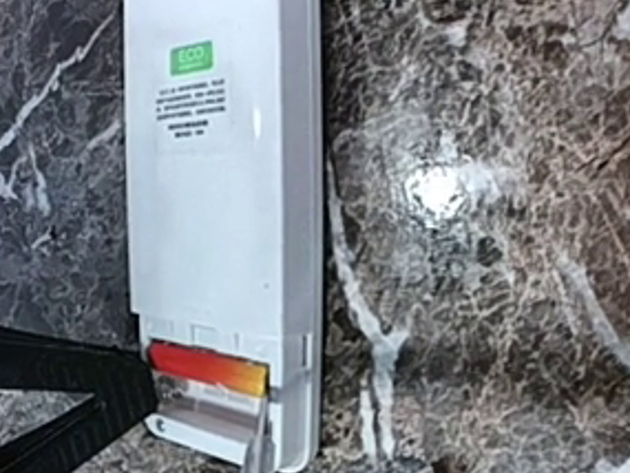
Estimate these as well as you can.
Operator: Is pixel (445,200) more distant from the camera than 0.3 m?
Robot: no
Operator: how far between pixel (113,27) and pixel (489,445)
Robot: approximately 16.4 cm
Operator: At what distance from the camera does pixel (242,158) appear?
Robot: approximately 17.0 cm
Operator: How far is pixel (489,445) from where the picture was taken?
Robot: approximately 15.1 cm
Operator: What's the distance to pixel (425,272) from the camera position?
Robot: approximately 16.0 cm
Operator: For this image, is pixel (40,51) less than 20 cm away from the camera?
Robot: no
